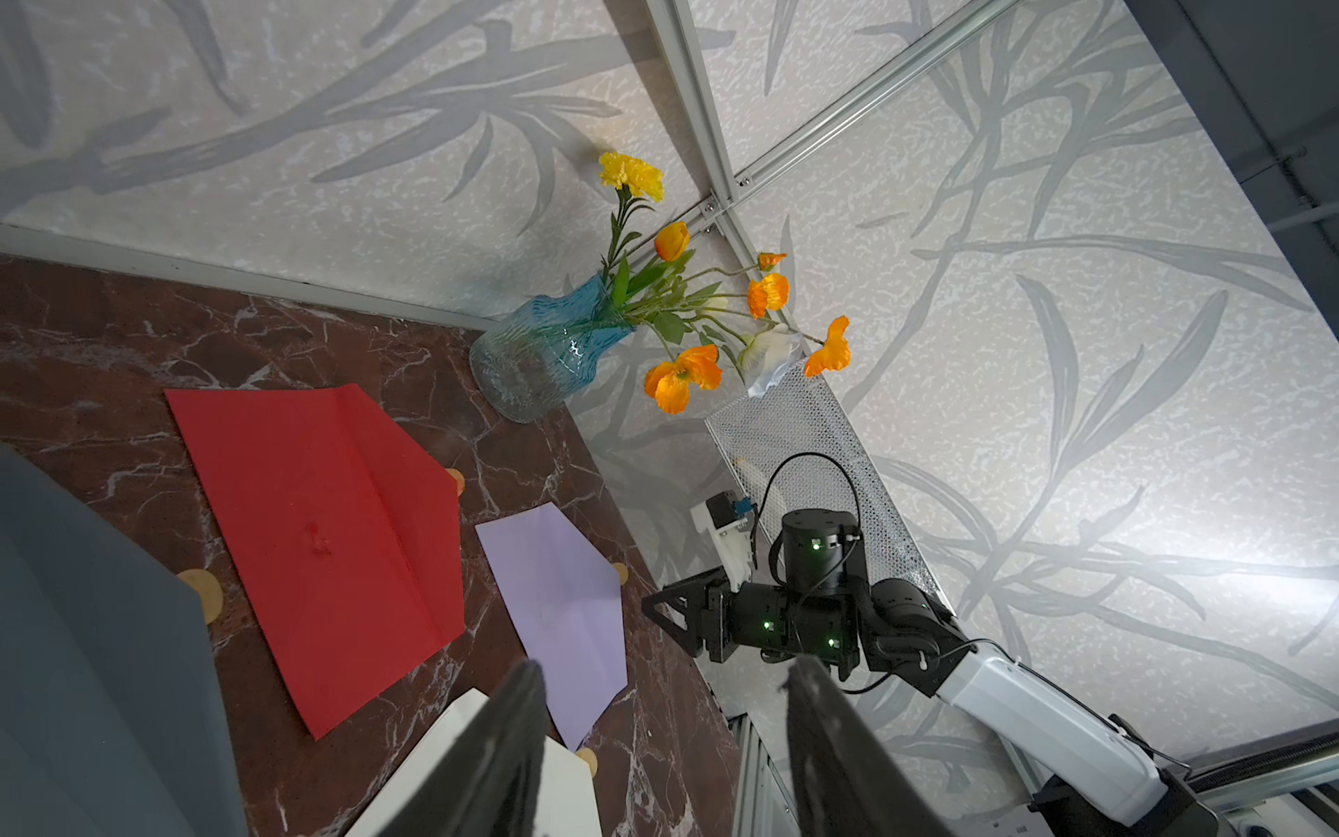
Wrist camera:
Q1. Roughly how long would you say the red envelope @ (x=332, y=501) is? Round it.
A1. 22 centimetres

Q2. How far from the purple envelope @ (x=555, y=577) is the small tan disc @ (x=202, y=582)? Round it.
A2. 36 centimetres

